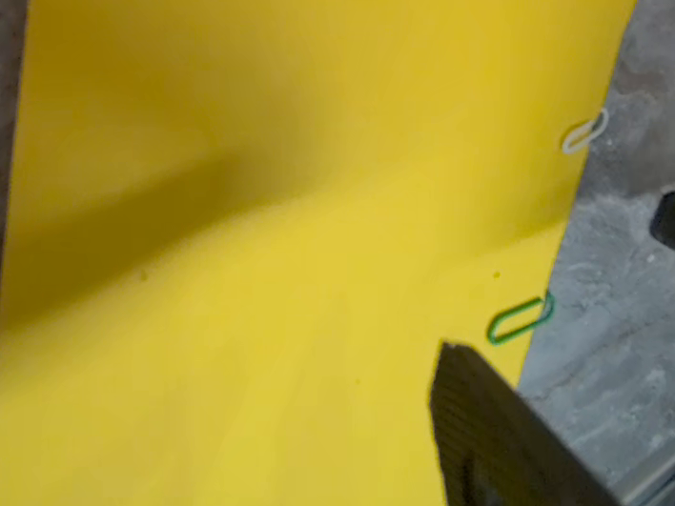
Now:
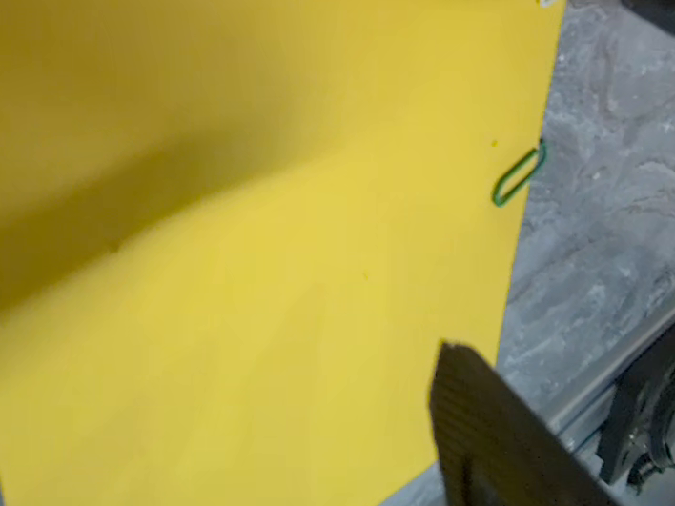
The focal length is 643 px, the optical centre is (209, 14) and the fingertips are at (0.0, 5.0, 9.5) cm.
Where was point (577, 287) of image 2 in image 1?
[634, 371]
